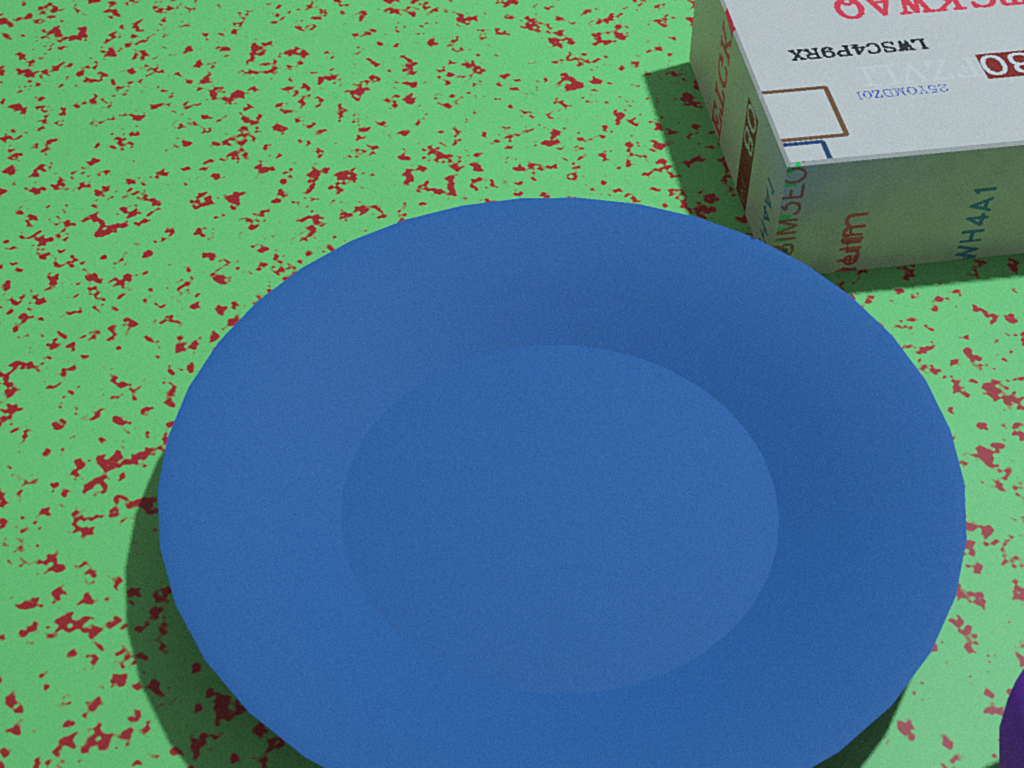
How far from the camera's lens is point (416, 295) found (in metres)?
0.38

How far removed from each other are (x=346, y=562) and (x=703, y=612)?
7.8 centimetres

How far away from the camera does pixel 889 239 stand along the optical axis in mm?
399

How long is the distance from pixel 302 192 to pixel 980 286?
0.603 feet

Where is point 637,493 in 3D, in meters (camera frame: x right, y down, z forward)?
(0.029, 0.025, 0.352)

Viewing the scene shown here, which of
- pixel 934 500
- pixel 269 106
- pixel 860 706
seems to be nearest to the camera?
pixel 860 706

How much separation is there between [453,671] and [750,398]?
0.10m

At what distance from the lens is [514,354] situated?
38.1 centimetres

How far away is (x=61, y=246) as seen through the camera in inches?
16.31

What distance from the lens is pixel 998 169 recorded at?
0.39 m

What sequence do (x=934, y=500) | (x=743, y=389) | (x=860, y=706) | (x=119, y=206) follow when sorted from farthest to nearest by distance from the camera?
(x=119, y=206)
(x=743, y=389)
(x=934, y=500)
(x=860, y=706)

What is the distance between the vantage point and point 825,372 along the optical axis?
36.4 cm

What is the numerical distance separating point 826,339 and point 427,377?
9.6cm

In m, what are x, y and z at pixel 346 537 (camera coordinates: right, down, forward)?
(-0.037, 0.034, 0.344)

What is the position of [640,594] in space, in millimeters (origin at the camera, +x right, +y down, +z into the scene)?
(28, 45, 333)

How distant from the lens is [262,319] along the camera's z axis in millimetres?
369

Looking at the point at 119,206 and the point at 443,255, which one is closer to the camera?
the point at 443,255

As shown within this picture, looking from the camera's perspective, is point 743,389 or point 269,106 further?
point 269,106

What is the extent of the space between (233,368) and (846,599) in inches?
5.82

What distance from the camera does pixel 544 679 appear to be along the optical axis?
0.32 metres

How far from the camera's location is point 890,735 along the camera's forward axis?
31.5cm

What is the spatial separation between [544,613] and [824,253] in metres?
0.13

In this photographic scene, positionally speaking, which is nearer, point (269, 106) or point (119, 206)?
point (119, 206)
